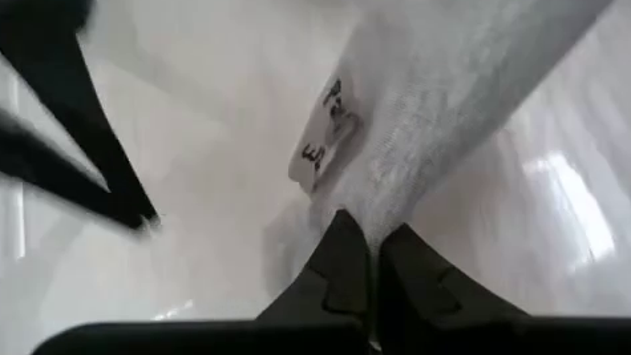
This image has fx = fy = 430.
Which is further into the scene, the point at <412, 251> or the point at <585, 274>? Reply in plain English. The point at <585, 274>, by depth.
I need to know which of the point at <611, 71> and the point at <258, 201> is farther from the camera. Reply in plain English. My answer is the point at <258, 201>.
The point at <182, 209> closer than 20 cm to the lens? No
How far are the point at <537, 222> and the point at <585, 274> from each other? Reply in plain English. That's roughly 2.8 cm.
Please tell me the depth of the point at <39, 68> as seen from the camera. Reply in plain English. Close to 11.4 cm.
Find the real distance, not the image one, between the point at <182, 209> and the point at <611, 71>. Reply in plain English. I'd say 25.1 cm.
